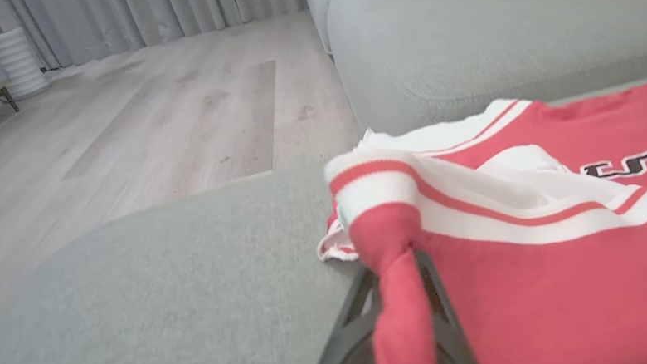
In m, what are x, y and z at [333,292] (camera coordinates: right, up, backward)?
(0.005, -0.053, -0.193)

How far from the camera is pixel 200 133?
1552 millimetres

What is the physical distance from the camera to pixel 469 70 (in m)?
0.496

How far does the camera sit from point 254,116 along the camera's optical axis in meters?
1.578

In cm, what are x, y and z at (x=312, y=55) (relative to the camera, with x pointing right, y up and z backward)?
(-4.7, 62.9, -215.9)

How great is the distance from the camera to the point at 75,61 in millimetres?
3445

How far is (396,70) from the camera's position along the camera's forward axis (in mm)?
602

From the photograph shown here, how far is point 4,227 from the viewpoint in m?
1.292

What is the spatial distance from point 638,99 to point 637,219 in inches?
6.66

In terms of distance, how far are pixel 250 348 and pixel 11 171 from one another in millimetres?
1876

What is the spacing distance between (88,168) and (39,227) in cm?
34.0

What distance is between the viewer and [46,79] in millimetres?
2891

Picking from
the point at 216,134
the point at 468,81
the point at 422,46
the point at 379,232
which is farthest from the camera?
the point at 216,134

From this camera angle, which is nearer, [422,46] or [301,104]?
[422,46]

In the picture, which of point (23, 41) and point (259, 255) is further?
point (23, 41)

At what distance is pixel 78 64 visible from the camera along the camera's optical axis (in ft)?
11.342

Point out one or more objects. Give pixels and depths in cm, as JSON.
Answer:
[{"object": "wooden floor", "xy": [140, 124], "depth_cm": 180.6}]

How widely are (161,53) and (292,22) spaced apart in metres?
0.910
